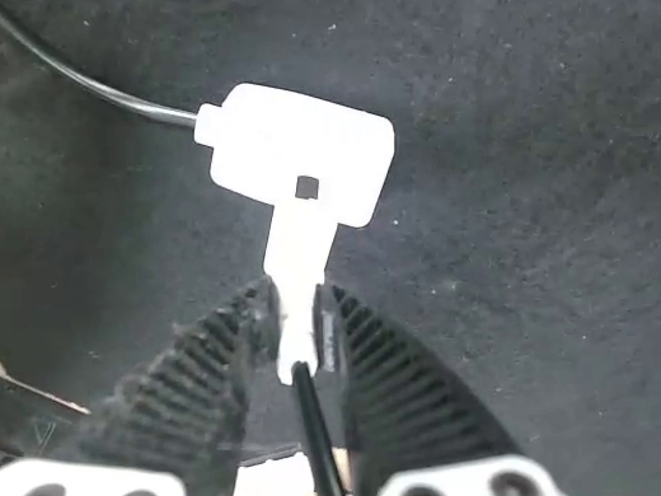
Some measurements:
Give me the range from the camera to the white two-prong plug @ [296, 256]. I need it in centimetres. 13.9 cm
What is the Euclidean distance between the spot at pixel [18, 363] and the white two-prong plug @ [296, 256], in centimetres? 16.7 cm
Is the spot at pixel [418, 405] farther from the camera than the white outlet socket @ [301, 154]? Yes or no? No
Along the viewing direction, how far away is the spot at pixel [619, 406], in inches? 9.4 in
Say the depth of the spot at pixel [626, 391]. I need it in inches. 9.2 in
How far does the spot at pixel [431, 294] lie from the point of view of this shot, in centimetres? 20.9 cm
